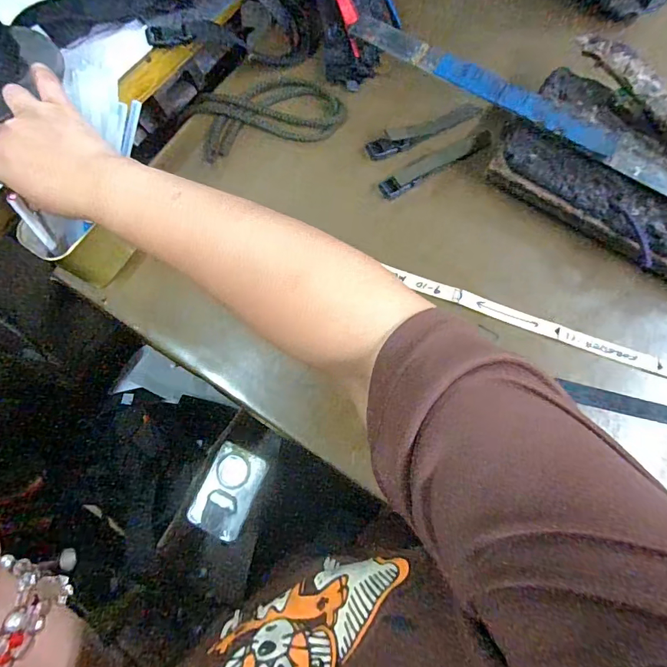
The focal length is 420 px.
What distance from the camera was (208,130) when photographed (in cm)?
46.7

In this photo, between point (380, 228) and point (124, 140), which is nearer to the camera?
point (124, 140)

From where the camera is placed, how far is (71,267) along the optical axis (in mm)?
392

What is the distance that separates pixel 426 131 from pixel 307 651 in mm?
484

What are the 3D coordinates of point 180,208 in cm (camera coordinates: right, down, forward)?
(-9.2, -7.6, 24.5)

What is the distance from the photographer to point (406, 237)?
0.46 metres

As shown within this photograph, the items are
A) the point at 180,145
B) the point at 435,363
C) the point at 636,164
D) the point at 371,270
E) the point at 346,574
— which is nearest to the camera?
the point at 435,363

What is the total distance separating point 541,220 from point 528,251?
3.4 centimetres

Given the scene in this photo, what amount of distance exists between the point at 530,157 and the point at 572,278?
0.428 ft

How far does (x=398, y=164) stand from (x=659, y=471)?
1.269 ft

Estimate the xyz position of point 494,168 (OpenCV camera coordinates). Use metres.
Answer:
(0.169, -0.175, 0.440)

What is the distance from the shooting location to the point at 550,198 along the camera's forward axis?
42.9 centimetres

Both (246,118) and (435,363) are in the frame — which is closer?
(435,363)

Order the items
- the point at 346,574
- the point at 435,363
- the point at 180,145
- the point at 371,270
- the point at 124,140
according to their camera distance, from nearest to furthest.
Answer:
the point at 435,363 < the point at 371,270 < the point at 346,574 < the point at 124,140 < the point at 180,145

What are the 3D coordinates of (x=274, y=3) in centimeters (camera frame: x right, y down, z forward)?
(-6.6, -37.3, 44.7)

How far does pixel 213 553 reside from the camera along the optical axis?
0.77 metres

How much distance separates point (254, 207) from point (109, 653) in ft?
2.42

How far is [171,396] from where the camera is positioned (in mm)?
828

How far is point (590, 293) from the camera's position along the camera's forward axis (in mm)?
423

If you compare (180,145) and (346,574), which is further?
(180,145)

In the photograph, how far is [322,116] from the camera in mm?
475

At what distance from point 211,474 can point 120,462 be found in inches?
6.91

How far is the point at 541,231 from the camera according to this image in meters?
0.43
